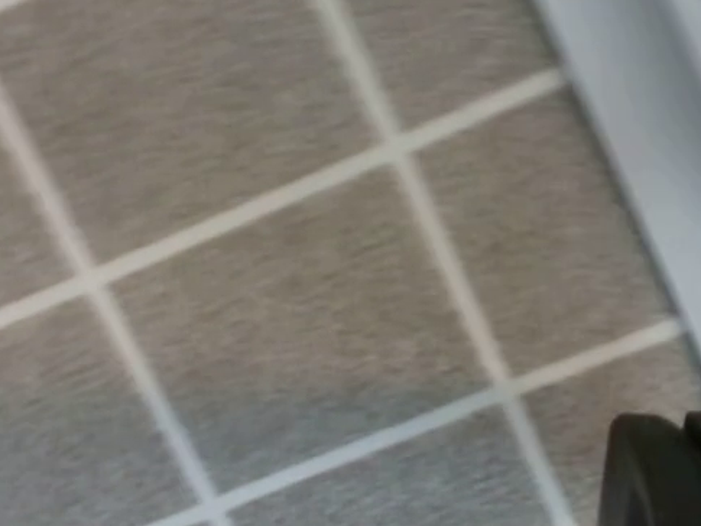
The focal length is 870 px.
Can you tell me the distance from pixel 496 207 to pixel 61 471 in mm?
94

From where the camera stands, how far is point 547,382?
0.161m

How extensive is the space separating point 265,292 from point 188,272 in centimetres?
1.4

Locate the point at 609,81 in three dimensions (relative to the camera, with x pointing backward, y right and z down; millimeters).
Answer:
(-153, 45, -32)

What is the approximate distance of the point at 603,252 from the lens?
158 millimetres

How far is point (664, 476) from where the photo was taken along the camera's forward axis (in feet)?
0.308

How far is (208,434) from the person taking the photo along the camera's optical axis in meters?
0.162

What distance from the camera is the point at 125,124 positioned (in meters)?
0.153

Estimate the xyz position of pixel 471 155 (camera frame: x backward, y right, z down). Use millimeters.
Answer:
(-155, 21, -19)

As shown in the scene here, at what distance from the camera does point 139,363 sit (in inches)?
6.28

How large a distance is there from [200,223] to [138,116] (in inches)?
0.85

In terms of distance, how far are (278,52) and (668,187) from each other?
73 millimetres

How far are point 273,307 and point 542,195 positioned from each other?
0.171ft

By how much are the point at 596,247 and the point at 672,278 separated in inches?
0.58

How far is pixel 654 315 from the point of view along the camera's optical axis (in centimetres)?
15.9

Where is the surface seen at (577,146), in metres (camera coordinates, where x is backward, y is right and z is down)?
(-0.155, 0.040, -0.021)

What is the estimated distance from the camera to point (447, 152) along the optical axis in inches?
6.09

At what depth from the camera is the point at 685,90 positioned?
0.504ft
